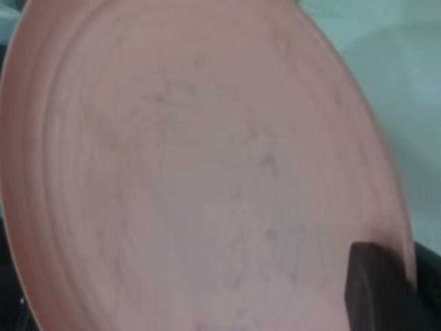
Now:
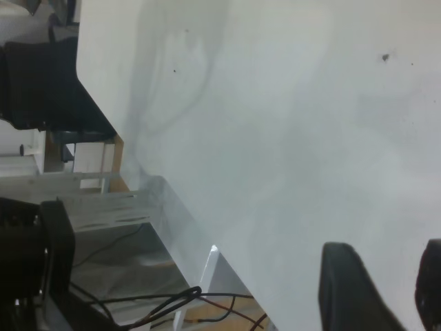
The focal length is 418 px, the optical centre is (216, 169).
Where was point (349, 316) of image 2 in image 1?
on the gripper
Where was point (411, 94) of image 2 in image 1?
out of view
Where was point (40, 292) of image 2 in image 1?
out of view
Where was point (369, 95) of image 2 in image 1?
out of view
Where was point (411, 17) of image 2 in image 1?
out of view
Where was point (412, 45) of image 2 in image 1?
out of view
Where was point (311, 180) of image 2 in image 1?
hidden
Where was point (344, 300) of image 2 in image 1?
on the gripper
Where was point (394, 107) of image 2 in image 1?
out of view
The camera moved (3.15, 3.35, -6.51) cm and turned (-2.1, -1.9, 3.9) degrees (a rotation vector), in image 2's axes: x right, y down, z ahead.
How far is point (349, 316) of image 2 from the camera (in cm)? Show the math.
Match in image 1: it moves with the camera, so can't triangulate
Depth by eye ≈ 8.6 cm
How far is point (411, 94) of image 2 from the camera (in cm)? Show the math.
Match in image 1: out of view, so can't triangulate
Depth by eye ≈ 25.4 cm
